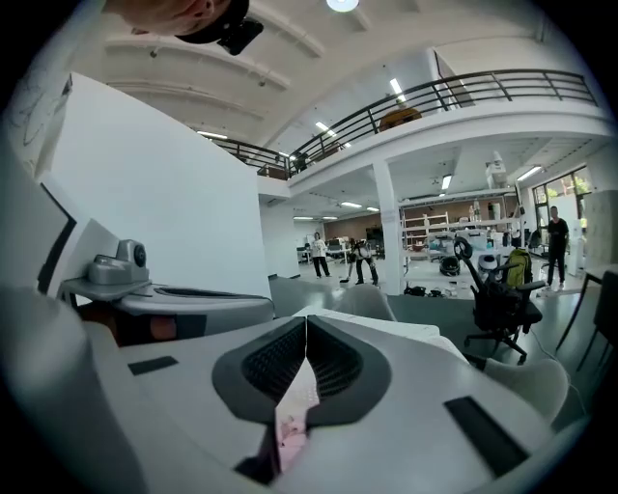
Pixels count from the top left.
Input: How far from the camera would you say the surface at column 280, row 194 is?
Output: 388.5 cm
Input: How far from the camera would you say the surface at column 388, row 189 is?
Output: 220.5 cm
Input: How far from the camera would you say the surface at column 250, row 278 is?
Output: 149.9 cm
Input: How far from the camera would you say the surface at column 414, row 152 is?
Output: 184.9 cm
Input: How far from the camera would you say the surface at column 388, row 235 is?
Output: 230.0 cm
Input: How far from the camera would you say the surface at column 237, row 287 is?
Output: 132.4 cm
